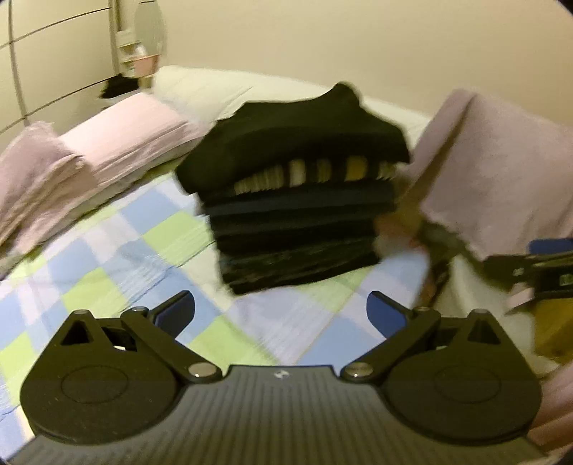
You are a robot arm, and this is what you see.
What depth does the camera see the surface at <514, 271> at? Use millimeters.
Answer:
401 mm
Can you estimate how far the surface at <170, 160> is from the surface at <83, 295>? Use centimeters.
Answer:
53.3 cm
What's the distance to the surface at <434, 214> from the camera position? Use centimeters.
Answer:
51.7 cm
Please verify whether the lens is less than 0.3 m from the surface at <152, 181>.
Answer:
no
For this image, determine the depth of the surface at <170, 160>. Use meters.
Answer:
0.833 m
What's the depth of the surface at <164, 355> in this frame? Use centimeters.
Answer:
6.7 cm
